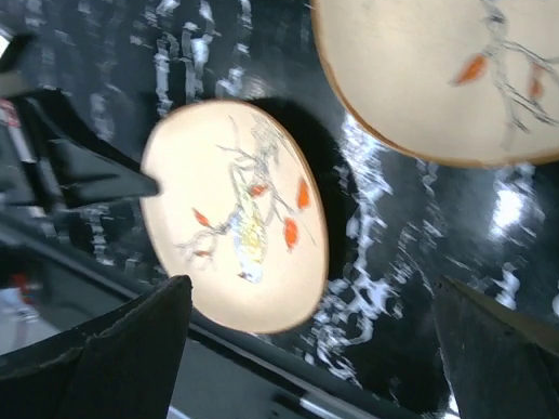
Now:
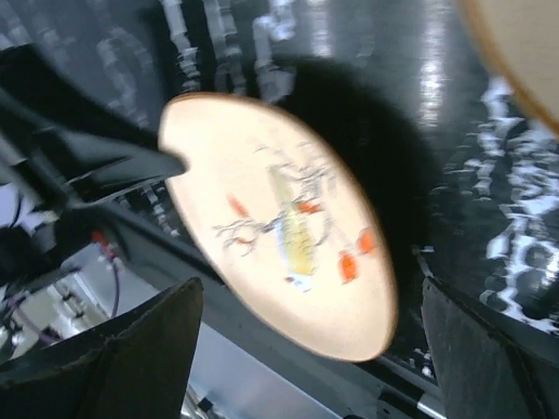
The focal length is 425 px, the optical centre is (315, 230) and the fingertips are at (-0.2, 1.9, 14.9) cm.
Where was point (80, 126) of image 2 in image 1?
[84, 143]
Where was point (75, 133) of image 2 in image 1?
[79, 148]
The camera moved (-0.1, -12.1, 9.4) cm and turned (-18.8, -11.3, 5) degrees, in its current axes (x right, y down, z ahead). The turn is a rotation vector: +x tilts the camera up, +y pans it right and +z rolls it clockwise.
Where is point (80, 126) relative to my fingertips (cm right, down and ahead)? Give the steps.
Same point in image 1: (84, 143)
Lens distortion: small
With the camera's turn undone = (84, 143) rotated by (18.8, 11.3, -5) degrees = (151, 16)
Shift in y = 16 - 126 = -110 px
Pixels from centre = 16 - 230 = -214 px
Depth = (focal length * move down - pixels from centre * move ahead) / shift = (425 * (-12.1) - (-214) * 9.4) / (-110) = (-5142.5 - (-2011.6)) / (-110) = -3130.9 / (-110) = 28.5 cm
Right of the camera ≈ -16.0 cm
Down from the camera ≈ -7.1 cm
From the fingertips = (right, down, depth) - fingertips = (-16.0, -7.1, 28.5) - (-0.2, 1.9, 14.9) = (-15.8, -9.0, 13.6) cm
If I closed now, would that point be between the fingertips? no
